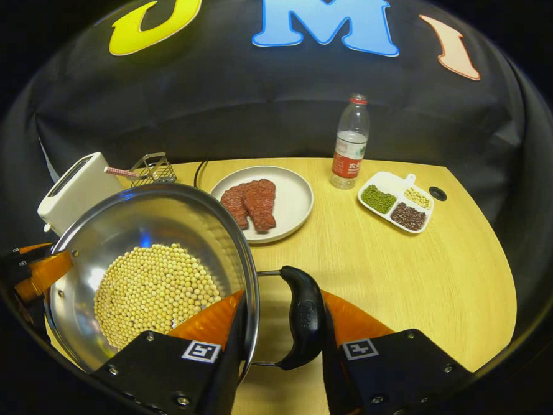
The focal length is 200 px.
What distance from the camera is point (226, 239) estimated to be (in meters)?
0.160

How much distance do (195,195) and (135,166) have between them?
36.5 cm

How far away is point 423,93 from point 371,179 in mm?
327

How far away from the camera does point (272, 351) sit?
19.8cm

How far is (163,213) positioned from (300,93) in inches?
16.33

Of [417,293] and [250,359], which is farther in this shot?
[417,293]

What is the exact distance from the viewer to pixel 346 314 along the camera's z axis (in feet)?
0.308

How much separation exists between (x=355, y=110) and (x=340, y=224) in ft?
0.804

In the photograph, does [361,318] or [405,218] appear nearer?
[361,318]

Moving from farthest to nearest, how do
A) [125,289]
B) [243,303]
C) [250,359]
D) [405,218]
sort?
1. [405,218]
2. [125,289]
3. [243,303]
4. [250,359]

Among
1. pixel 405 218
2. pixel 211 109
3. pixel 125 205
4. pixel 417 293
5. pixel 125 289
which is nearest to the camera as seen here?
pixel 125 289

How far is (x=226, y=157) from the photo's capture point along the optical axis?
0.548 meters

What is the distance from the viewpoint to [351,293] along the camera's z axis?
0.836ft

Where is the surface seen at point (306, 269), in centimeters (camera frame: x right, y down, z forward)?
(4.7, 11.0, 29.5)

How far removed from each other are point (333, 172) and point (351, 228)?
15.2 cm

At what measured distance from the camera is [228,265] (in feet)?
0.547

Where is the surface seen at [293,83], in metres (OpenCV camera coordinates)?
(0.040, -0.329, 0.382)

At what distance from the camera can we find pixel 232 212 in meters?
0.367

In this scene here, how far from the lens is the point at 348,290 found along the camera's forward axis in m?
0.259

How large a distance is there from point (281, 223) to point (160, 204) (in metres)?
0.218

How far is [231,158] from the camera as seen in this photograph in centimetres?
55.3

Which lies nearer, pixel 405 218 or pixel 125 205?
pixel 125 205

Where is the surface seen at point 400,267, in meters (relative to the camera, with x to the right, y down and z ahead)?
(0.208, 0.112, 0.273)
